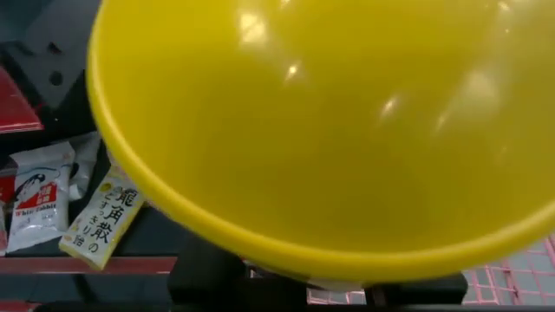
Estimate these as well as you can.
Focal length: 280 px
Along the viewing direction, how far away is point (x=32, y=163)? Tell me briefly.
=> About 63.2cm.
Guess how far point (x=92, y=223) is from the lens. Tell me briefly.
=> Depth: 54.7cm.
Report the depth value at point (x=18, y=164). Tell me briefly.
=> 63.6cm, roughly.
How far from the camera would you say point (x=152, y=227) is? Tell me briefly.
=> Roughly 54.6cm from the viewpoint.
Which is closer: point (x=26, y=288), point (x=38, y=207)? Answer in a sentence.
=> Point (x=38, y=207) is nearer the lens.
